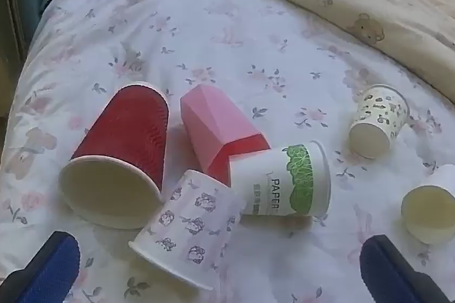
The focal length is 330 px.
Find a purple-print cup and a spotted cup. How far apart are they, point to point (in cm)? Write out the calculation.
Purple-print cup: pixel (187, 230), depth ≈ 21.6 cm
Spotted cup: pixel (379, 119), depth ≈ 34.6 cm
Difference in the image plane ≈ 21.9 cm
Depth difference = 34.6 - 21.6 = 13.0 cm
Straight-line distance = √(difference in the image plane² + depth difference²) = √(21.9² + 13.0²) = 25.5 cm
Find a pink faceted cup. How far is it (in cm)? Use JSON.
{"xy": [222, 130], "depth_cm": 29.2}
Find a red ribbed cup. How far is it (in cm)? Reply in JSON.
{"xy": [120, 162], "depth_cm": 23.1}
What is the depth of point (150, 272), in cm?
25.3
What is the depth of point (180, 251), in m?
0.21
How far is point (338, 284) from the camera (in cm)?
26.8
